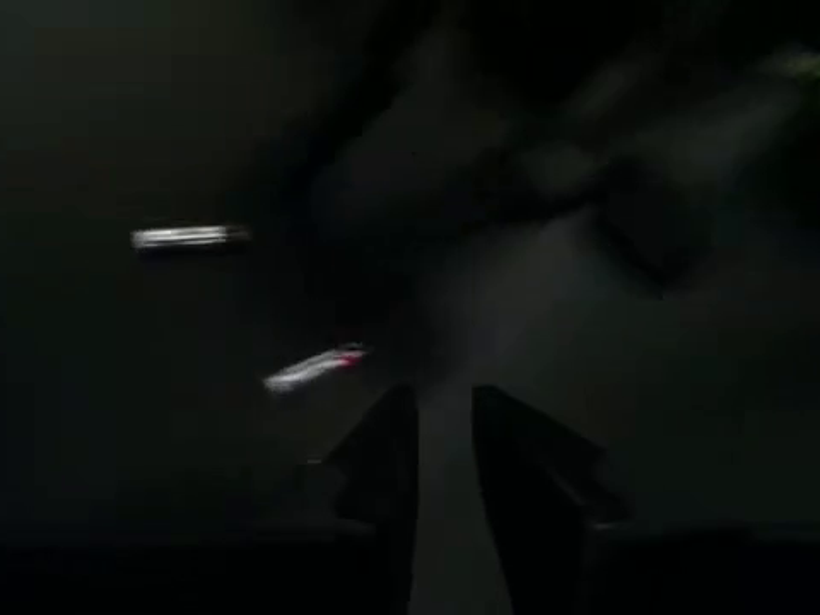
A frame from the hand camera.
Decreasing the gripper's distance from the red-tipped battery at [313, 368] requires a lateral move to the left.
Direction to move the gripper sideways, away from the silver battery at [190, 238]: right.
The answer for where the red-tipped battery at [313, 368] is vertically in the image relative to the silver battery at [190, 238] is down.
